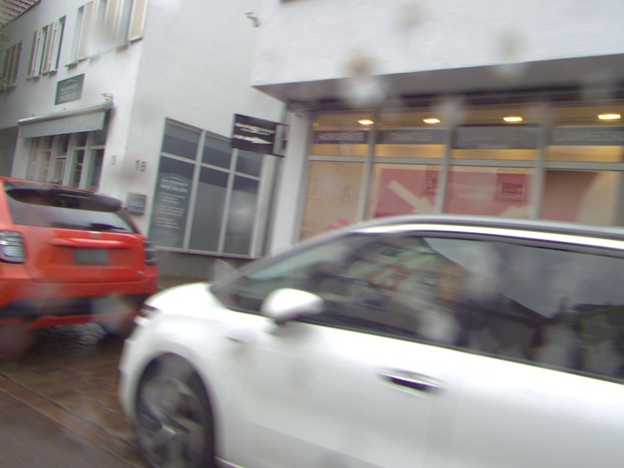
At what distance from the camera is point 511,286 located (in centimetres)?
190

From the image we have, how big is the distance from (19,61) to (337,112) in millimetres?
13443

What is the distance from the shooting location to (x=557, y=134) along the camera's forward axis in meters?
5.12

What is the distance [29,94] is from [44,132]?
3026 mm

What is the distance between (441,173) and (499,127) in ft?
2.85

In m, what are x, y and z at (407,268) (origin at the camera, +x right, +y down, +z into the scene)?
(0.44, 0.15, 2.15)

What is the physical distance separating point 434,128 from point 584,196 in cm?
234

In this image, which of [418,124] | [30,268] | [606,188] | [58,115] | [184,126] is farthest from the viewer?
[58,115]

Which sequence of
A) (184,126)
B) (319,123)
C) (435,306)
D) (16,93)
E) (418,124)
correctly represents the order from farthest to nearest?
(16,93)
(184,126)
(319,123)
(418,124)
(435,306)

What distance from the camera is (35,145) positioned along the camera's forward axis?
568 inches

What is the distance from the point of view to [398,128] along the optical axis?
7.50 metres

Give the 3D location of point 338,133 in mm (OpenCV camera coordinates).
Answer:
(481, -1639, 8041)

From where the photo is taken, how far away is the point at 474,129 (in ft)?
18.9

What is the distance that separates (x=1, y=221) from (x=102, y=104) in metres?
6.55

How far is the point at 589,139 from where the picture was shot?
16.2ft

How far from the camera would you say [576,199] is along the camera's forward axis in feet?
19.0

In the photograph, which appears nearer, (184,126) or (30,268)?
(30,268)

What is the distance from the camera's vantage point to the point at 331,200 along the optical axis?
8.05 metres

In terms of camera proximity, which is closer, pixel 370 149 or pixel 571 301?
pixel 571 301

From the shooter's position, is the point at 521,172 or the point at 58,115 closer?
the point at 521,172

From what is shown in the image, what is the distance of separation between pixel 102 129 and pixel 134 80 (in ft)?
4.05

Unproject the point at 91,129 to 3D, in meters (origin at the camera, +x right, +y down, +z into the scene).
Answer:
(-4.61, -2.13, 10.44)

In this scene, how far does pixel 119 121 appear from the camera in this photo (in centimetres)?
1002
